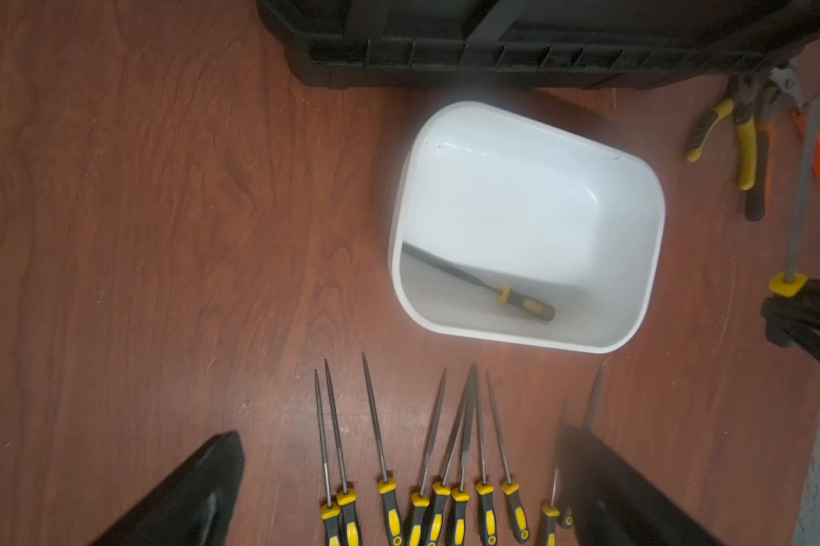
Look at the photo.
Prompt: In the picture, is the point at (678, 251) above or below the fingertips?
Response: Above

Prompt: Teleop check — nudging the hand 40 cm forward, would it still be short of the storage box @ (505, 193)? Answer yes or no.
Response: No

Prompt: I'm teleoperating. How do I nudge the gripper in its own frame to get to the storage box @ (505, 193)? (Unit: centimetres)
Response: Right 10.0 cm, down 2.4 cm and forward 26.3 cm

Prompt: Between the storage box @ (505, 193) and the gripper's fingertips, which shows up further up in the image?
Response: The storage box @ (505, 193)

